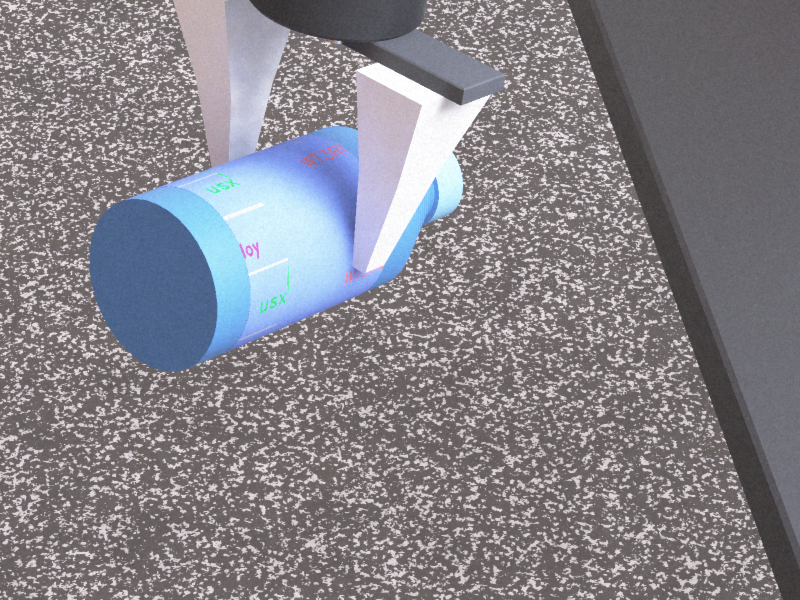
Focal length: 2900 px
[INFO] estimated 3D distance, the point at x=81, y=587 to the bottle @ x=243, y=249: 1.46 m
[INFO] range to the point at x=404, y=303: 2.64 m
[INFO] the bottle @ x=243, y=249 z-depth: 0.91 m
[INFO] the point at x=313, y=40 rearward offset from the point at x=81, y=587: 0.66 m
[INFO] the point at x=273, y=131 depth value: 2.86 m
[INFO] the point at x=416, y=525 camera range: 2.40 m
